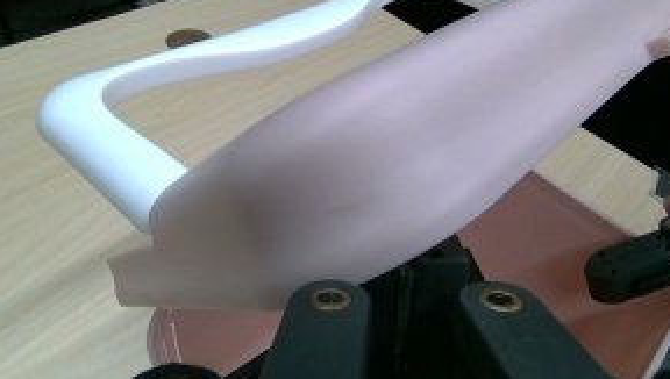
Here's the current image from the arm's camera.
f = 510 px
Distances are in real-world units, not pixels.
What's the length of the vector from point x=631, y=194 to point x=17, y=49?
Somewhere around 60.7 cm.
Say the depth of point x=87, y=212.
Approximately 37.1 cm.
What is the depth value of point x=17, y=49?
About 48.9 cm.
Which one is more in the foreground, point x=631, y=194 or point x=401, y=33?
Closer: point x=631, y=194
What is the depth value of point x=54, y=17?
Point x=54, y=17 sits about 161.1 cm away.
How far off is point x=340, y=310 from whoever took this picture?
Around 7.1 cm.
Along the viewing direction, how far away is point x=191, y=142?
Point x=191, y=142 sits about 43.7 cm away.
